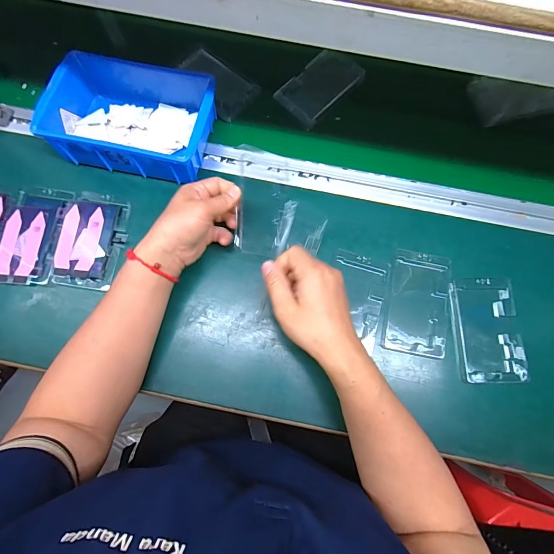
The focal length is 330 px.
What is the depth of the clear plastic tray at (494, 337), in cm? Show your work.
Edges: (479, 277), (497, 383)
Real span ≈ 13.3 cm
Apparent span = √((497 - 479)² + (383 - 277)²) = 108 px
Distance from the camera = focal length · real span / apparent span = 330 · 13.3 / 108 = 40.6 cm
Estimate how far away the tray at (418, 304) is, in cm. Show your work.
Edges: (425, 253), (412, 354)
Real span ≈ 12.7 cm
Apparent span = √((425 - 412)² + (354 - 253)²) = 102 px
Distance from the camera = focal length · real span / apparent span = 330 · 12.7 / 102 = 41.1 cm
